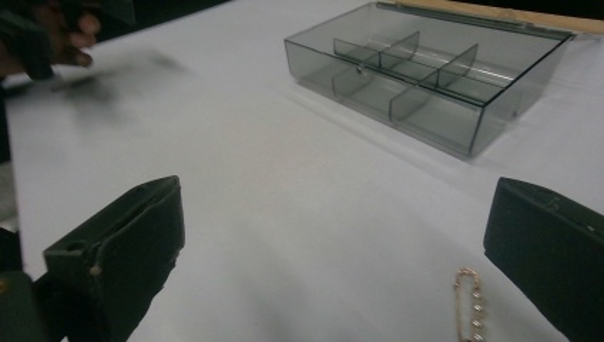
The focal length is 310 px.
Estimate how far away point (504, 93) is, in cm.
18.2
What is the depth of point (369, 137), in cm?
23.7
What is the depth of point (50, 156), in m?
0.270
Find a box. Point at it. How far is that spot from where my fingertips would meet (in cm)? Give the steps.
Where the fingertips would meet: at (326, 188), depth ~ 11.2 cm
Box: at (439, 71), depth ~ 24.7 cm
Ahead = object depth - fingertip depth = 24.7 - 11.2 = 13.5 cm
Right of the fingertips ~ 10.2 cm
Down from the fingertips ~ -8.6 cm
Straight-line distance = sqrt(ahead**2 + right**2 + down**2) = sqrt(13.5**2 + 10.2**2 + (-8.6)**2) = 19.0 cm
